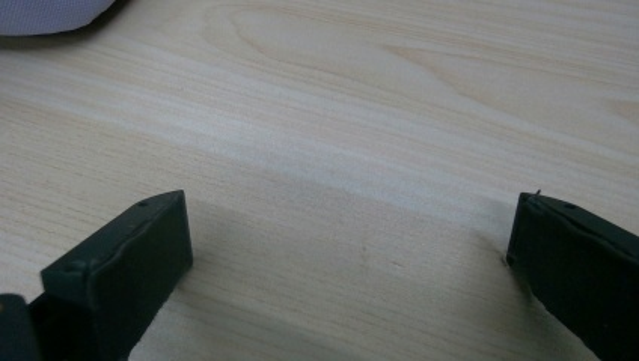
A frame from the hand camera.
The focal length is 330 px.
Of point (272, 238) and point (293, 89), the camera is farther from point (293, 89).
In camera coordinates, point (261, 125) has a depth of 121 millimetres.
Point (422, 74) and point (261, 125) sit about 68 millimetres from each other.
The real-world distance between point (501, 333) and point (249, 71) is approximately 125 millimetres.
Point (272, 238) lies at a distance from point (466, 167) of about 70 millimetres.
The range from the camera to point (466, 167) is 112 millimetres.
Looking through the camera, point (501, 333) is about 89 millimetres away.
